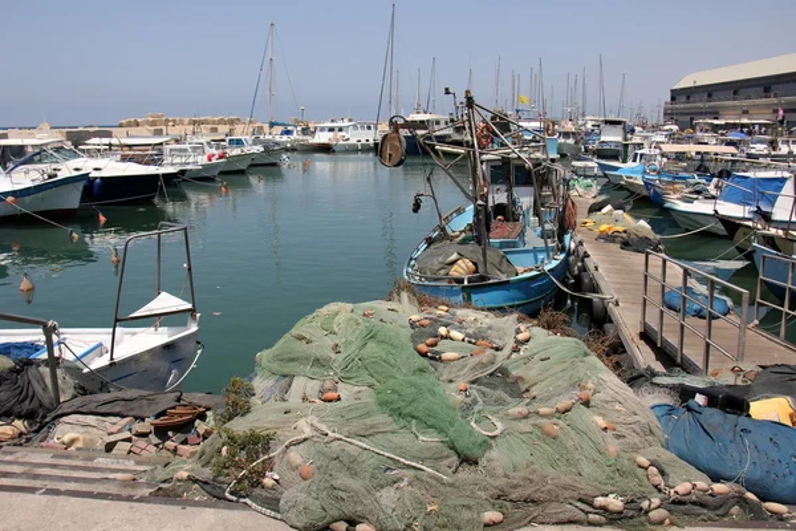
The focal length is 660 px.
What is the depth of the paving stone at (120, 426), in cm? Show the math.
Endpoints: (110, 434), (132, 417)
True size ~ 26.3 cm
Apparent size = sqrt((132 - 110)**2 + (434 - 417)**2) = 28 px
Distance = focal length * true size / apparent size = 660 * 26.3 / 28 = 619.9 cm
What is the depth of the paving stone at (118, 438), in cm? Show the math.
Endpoints: (103, 448), (130, 432)
True size ~ 27.0 cm
Apparent size = sqrt((130 - 103)**2 + (448 - 432)**2) = 31 px
Distance = focal length * true size / apparent size = 660 * 27.0 / 31 = 574.8 cm
